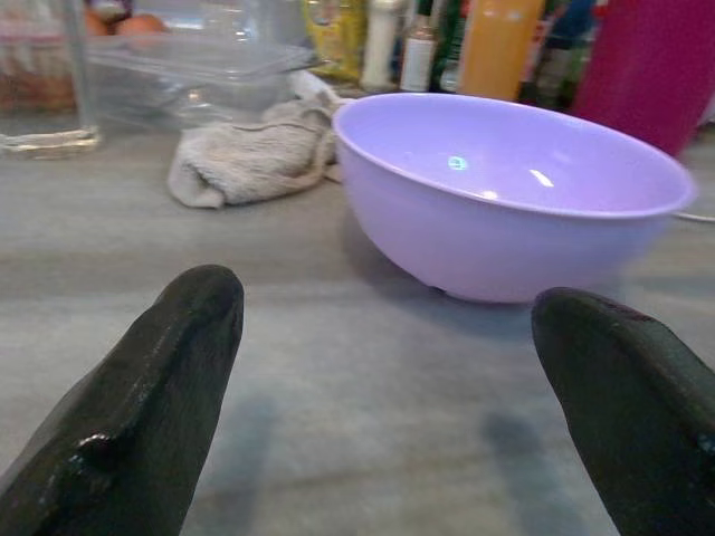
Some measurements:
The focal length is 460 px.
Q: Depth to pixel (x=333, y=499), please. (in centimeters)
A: 11.4 centimeters.
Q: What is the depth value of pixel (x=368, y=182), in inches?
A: 6.2 inches.
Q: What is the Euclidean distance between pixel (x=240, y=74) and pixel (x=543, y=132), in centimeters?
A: 19.1 centimeters.
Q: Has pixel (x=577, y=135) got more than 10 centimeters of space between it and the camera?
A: Yes.
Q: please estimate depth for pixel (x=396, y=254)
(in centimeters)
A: 17.3 centimeters.
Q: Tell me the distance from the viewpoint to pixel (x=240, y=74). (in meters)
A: 0.291 meters.
